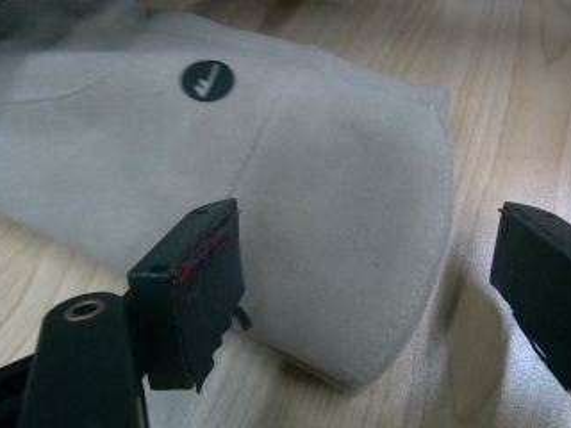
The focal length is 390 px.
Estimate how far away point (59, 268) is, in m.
0.120
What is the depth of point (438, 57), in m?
0.147
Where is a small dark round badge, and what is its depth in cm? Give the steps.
Pixel: (207, 77)
Edge pixels: (182, 81), (232, 81)
Size in the image = 232 - 182 = 50 px
Actual size ≈ 1.4 cm
Depth = focal length · actual size / size in the image = 390 · 1.4 / 50 = 10.9 cm
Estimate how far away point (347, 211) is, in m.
0.095
